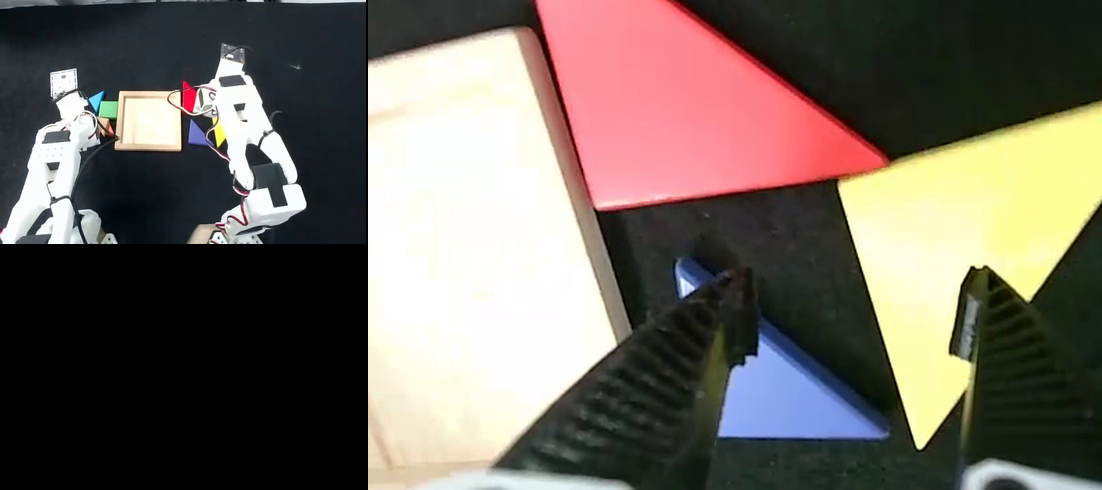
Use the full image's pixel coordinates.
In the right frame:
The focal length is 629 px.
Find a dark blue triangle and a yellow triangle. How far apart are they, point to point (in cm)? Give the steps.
Dark blue triangle: at (794, 391), depth ≈ 15.7 cm
Yellow triangle: at (986, 214), depth ≈ 14.5 cm
Difference in the image plane ≈ 6.2 cm
Depth difference = 15.7 - 14.5 = 1.2 cm
Total distance = √(difference in the image plane² + depth difference²) = √(6.2² + 1.2²) = 6.3 cm
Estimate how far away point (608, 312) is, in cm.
16.2
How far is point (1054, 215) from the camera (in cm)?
14.3
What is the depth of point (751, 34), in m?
0.140
